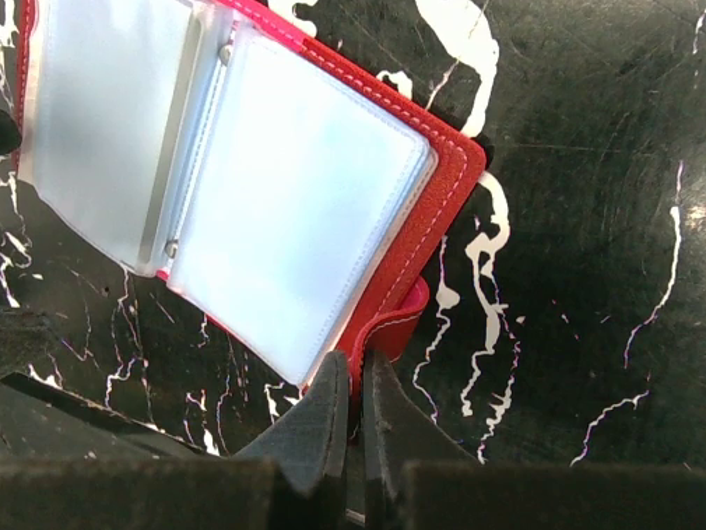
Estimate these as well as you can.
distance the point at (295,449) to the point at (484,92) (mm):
97
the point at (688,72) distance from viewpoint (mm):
115
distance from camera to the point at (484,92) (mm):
135
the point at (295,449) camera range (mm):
81
